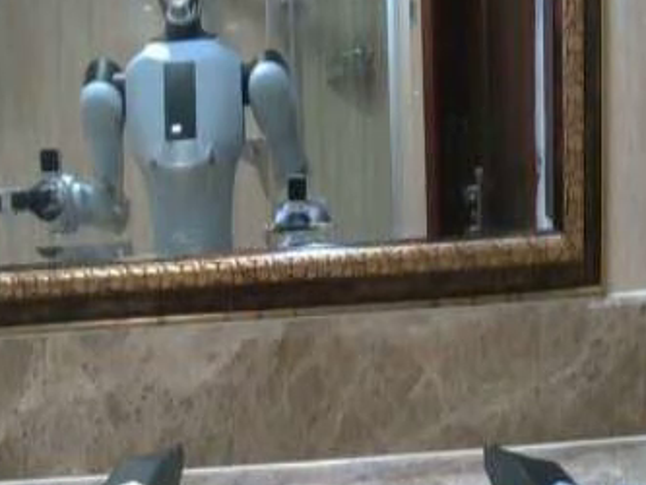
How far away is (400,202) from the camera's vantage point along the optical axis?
2019 mm

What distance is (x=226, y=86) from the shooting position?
4.717 ft

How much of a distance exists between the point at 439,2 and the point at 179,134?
727mm

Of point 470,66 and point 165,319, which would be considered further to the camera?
point 470,66

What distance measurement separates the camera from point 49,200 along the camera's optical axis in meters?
1.241

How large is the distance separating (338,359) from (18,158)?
2.357 m

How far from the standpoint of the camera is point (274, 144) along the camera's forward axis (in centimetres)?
149.4

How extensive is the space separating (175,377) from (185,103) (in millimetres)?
810

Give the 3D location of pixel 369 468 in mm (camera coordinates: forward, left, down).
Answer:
(669, -48, 181)

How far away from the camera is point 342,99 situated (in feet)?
9.161

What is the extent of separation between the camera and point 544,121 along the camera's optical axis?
65.6 centimetres

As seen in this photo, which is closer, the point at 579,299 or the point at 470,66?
the point at 579,299

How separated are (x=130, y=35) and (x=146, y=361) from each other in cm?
216.5

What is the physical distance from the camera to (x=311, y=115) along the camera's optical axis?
2632 millimetres

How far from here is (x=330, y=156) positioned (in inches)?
109.97

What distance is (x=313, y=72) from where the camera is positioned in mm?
2718

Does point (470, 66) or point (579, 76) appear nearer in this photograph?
point (579, 76)

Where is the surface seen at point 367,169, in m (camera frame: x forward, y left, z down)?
(2.787, -0.188, -0.236)

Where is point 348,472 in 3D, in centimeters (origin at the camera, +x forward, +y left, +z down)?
(65.9, -2.5, 18.1)

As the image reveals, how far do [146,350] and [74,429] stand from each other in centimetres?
10.4

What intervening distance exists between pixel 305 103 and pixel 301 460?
7.149 feet
